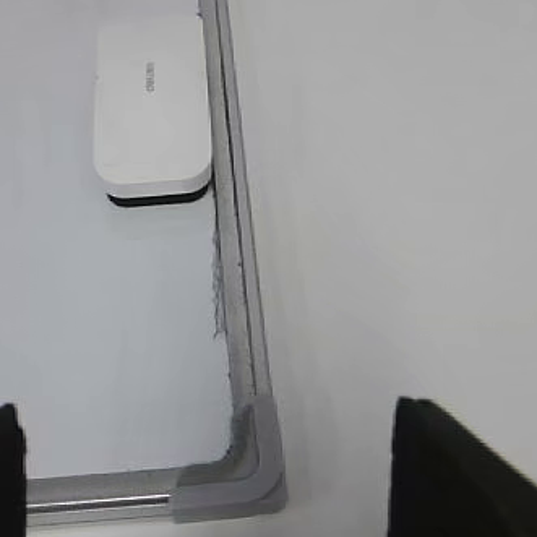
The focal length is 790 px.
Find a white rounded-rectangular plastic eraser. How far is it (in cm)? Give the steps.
Pixel: (151, 138)
Edge pixels: (95, 113), (208, 106)
Size in pixels = √((208 − 95)² + (113 − 106)²) = 113 px
Real size ≈ 6.2 cm
Distance from the camera = focal length × real size / size in pixels = 790 × 6.2 / 113 = 43.3 cm
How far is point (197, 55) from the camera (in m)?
0.47
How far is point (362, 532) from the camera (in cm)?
33.0
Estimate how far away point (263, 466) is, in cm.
33.3
